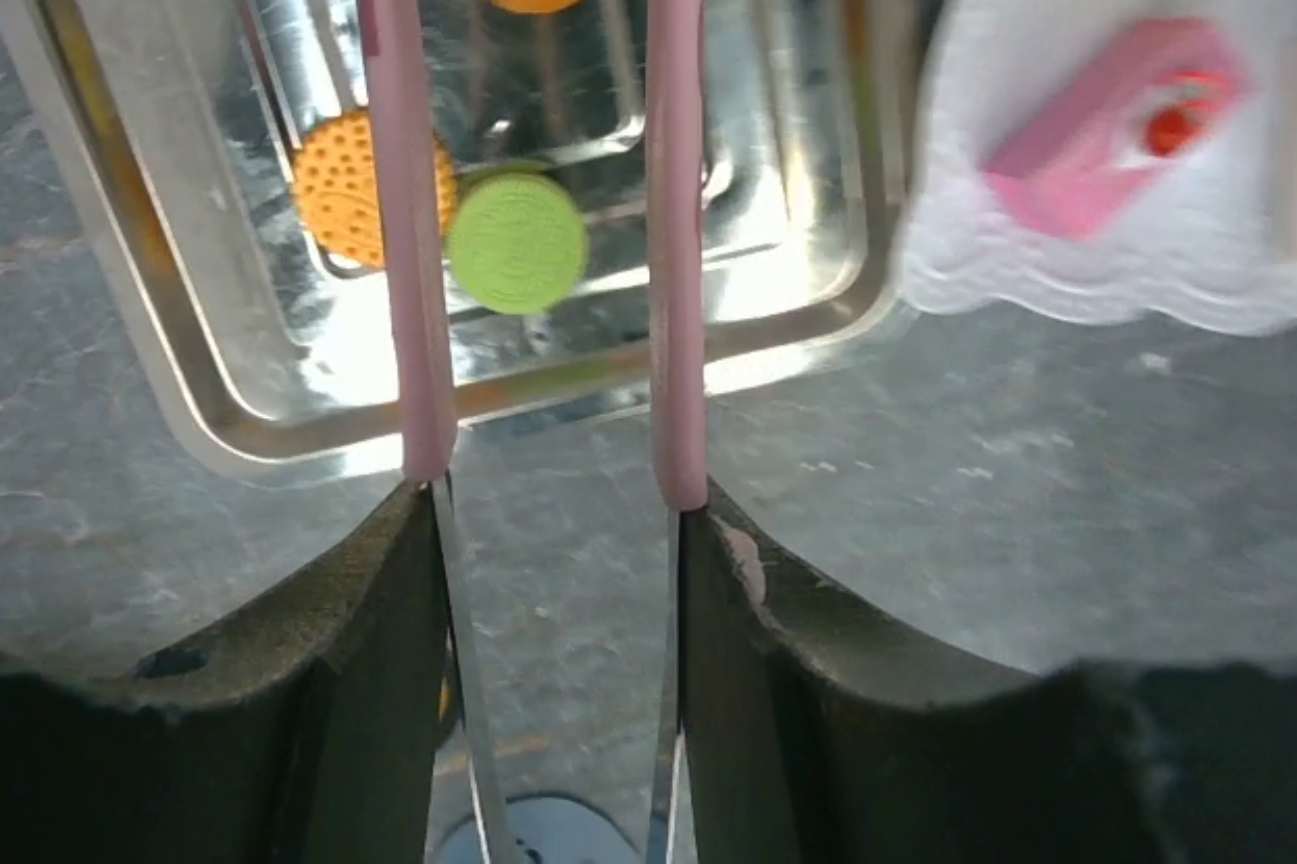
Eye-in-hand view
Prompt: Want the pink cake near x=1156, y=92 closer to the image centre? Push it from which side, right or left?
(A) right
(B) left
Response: (A) right

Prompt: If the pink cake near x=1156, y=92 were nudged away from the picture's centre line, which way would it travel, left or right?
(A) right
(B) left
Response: (A) right

